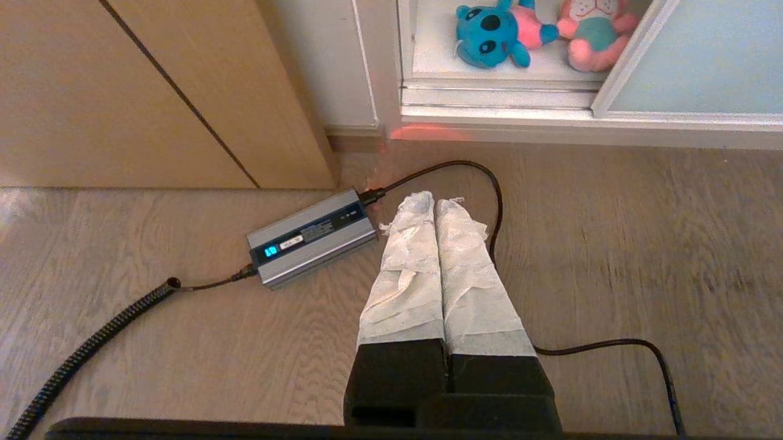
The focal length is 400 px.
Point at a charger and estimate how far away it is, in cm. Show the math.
Position in the image: (312, 234)
Edges: (252, 264), (365, 212)
Size in pixels = sqrt((365 - 252)^2 + (264 - 212)^2) = 124 px
Real size: about 23.0 cm
Depth = focal length * real size / size in pixels = 400 * 23.0 / 124 = 74.2 cm
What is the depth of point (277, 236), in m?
0.753
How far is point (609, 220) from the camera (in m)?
0.776
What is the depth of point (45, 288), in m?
0.806
